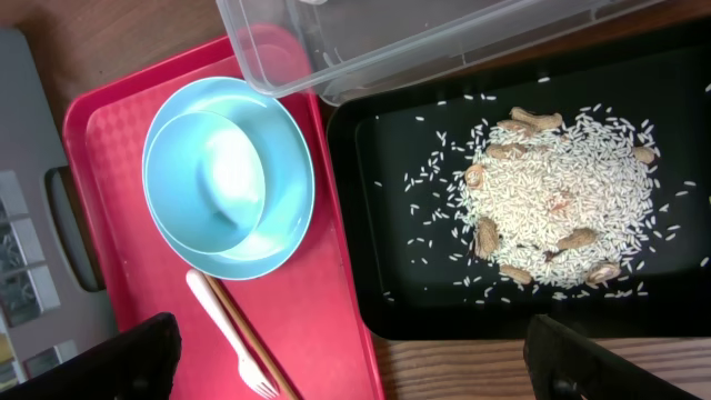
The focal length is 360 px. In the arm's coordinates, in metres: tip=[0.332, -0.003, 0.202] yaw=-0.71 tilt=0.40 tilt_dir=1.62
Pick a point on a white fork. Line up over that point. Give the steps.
White fork: at (256, 379)
Going straight down, the gripper lands at: (425, 206)
Offset right in the image ≈ -0.165 m
Offset up in the image ≈ -0.188 m
Image right, in the arm's axes = (cos(yaw), sin(yaw)) = (cos(-0.71), sin(-0.71)) = (0.758, -0.652)
Image up, in the arm's axes = (-sin(yaw), cos(yaw)) = (0.652, 0.758)
Move = offset right · image right + offset up · image up = -0.165 · (0.758, -0.652) + (-0.188) · (0.652, 0.758) = (-0.248, -0.035) m
Target = tip + move = (0.332, -0.003) + (-0.248, -0.035) = (0.084, -0.038) m
Length of the move = √((-0.248)² + (-0.035)²) = 0.250 m
Lined up to begin with (within 0.02 m)? 0.250 ≥ 0.02, so no
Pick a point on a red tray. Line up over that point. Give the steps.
Red tray: at (297, 303)
Going straight down, the gripper lands at: (425, 206)
Offset right in the image ≈ -0.119 m
Offset up in the image ≈ -0.101 m
Image right, in the arm's axes = (cos(yaw), sin(yaw)) = (cos(-0.71), sin(-0.71)) = (0.758, -0.652)
Image up, in the arm's axes = (-sin(yaw), cos(yaw)) = (0.652, 0.758)
Move = offset right · image right + offset up · image up = -0.119 · (0.758, -0.652) + (-0.101) · (0.652, 0.758) = (-0.156, 0.001) m
Target = tip + move = (0.332, -0.003) + (-0.156, 0.001) = (0.176, -0.002) m
Length of the move = √((-0.156)² + 0.001²) = 0.156 m
Lined up to begin with (within 0.02 m)? 0.156 ≥ 0.02, so no
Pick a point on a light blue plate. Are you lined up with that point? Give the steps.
Light blue plate: at (223, 96)
Going straight down, the gripper lands at: (425, 206)
Offset right in the image ≈ -0.179 m
Offset up in the image ≈ 0.094 m
Image right, in the arm's axes = (cos(yaw), sin(yaw)) = (cos(-0.71), sin(-0.71)) = (0.758, -0.652)
Image up, in the arm's axes = (-sin(yaw), cos(yaw)) = (0.652, 0.758)
Move = offset right · image right + offset up · image up = -0.179 · (0.758, -0.652) + 0.094 · (0.652, 0.758) = (-0.074, 0.188) m
Target = tip + move = (0.332, -0.003) + (-0.074, 0.188) = (0.258, 0.185) m
Length of the move = √((-0.074)² + 0.188²) = 0.202 m
Lined up (within 0.02 m)? 0.202 ≥ 0.02, so no
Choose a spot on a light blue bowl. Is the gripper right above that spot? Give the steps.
Light blue bowl: at (203, 166)
Going straight down, the gripper lands at: (425, 206)
Offset right in the image ≈ -0.212 m
Offset up in the image ≈ 0.030 m
Image right, in the arm's axes = (cos(yaw), sin(yaw)) = (cos(-0.71), sin(-0.71)) = (0.758, -0.652)
Image up, in the arm's axes = (-sin(yaw), cos(yaw)) = (0.652, 0.758)
Move = offset right · image right + offset up · image up = -0.212 · (0.758, -0.652) + 0.030 · (0.652, 0.758) = (-0.141, 0.161) m
Target = tip + move = (0.332, -0.003) + (-0.141, 0.161) = (0.191, 0.158) m
Length of the move = √((-0.141)² + 0.161²) = 0.214 m
Lined up (within 0.02 m)? 0.214 ≥ 0.02, so no
